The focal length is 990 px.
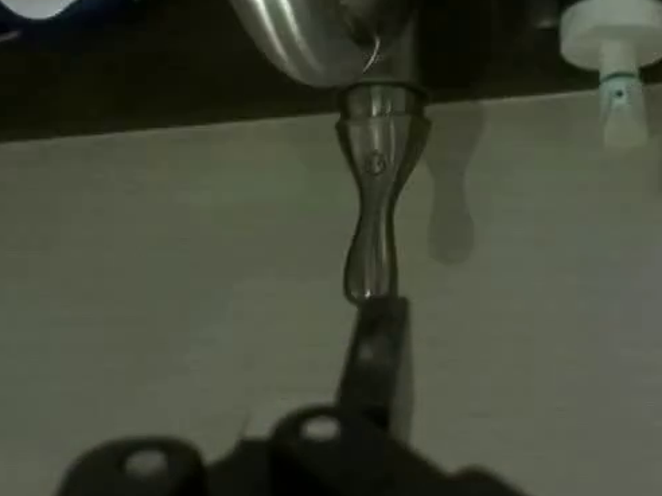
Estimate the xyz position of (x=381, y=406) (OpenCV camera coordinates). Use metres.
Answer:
(0.007, 0.020, 0.127)

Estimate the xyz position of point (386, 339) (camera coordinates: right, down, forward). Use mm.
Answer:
(8, 13, 142)

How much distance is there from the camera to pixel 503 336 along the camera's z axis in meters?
0.555

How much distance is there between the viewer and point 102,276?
670 mm

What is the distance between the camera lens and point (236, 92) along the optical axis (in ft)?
2.086

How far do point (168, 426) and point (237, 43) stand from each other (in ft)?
0.794

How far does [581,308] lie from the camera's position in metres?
0.545

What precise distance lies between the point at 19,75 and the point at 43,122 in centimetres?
3.6

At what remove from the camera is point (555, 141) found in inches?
22.63

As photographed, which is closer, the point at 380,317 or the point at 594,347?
the point at 380,317

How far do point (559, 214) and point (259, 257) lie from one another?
0.193 meters

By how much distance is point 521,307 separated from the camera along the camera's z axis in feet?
1.826

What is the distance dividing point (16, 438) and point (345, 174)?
0.263 metres

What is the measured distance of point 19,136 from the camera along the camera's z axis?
2.279 ft

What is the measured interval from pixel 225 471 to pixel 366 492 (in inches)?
0.92

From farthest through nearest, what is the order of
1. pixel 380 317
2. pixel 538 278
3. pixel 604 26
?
pixel 538 278 > pixel 604 26 > pixel 380 317

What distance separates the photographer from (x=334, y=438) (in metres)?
0.116

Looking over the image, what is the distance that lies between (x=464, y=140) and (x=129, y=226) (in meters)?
0.229

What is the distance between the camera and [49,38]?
653mm

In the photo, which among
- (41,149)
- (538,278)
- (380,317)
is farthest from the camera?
(41,149)

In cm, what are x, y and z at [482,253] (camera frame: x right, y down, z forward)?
(8.9, 0.3, 57.2)

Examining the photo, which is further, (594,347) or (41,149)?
(41,149)
